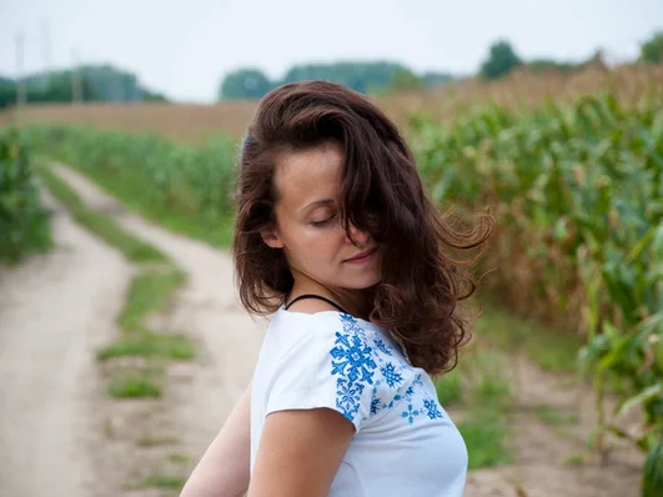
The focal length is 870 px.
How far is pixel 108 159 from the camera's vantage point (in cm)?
2624

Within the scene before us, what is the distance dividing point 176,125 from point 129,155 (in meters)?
5.00

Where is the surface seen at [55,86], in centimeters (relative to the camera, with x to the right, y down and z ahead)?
(-1958, -1148, 6211)

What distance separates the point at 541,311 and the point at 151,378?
3.18m

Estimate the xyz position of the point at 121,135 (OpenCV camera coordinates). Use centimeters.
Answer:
(-629, -339, 2621)

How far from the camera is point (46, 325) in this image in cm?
723

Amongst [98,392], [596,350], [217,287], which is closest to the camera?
[596,350]

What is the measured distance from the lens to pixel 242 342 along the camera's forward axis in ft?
22.2

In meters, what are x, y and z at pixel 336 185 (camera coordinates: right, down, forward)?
(0.01, -0.10, 1.35)

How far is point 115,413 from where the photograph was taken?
499 cm

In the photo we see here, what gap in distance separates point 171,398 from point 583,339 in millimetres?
3038

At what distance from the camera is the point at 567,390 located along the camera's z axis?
18.1ft

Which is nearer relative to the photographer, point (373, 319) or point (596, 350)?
point (373, 319)

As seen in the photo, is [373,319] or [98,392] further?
[98,392]

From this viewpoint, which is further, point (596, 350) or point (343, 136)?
point (596, 350)

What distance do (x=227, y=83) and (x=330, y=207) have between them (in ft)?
20.0

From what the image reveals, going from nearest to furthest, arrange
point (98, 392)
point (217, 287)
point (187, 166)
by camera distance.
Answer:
point (98, 392) → point (217, 287) → point (187, 166)

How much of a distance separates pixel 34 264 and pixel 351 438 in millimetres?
9550

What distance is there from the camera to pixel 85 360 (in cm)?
614

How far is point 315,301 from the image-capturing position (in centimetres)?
137

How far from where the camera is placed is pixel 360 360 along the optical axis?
1.26 m

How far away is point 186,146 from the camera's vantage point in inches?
757

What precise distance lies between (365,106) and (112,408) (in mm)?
4092
